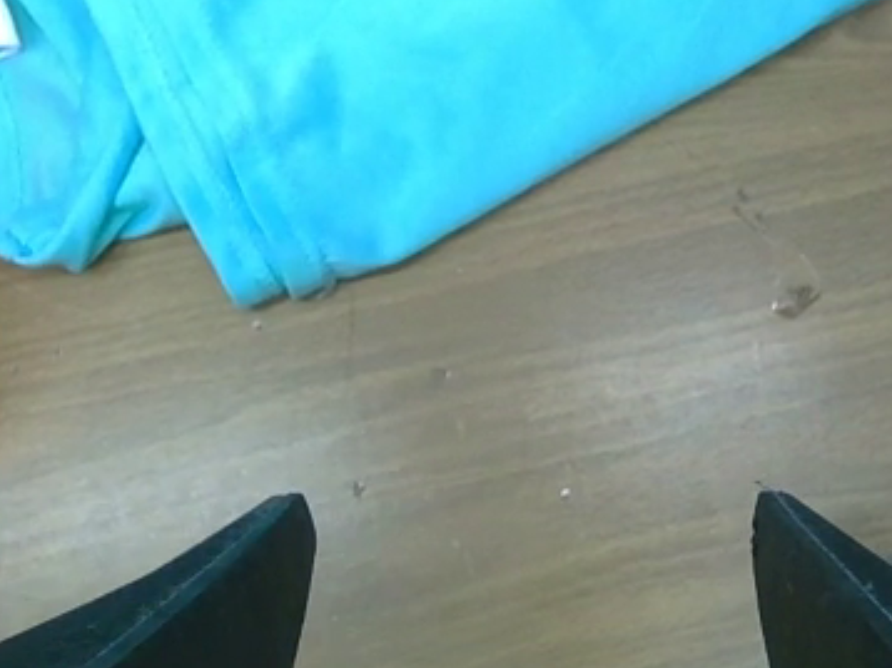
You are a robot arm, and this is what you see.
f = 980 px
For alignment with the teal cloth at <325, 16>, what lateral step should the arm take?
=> Approximately 7.6 centimetres left.
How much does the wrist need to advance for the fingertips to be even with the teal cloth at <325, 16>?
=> The teal cloth at <325, 16>: 23.6 centimetres.
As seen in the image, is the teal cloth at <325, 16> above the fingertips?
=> Yes.
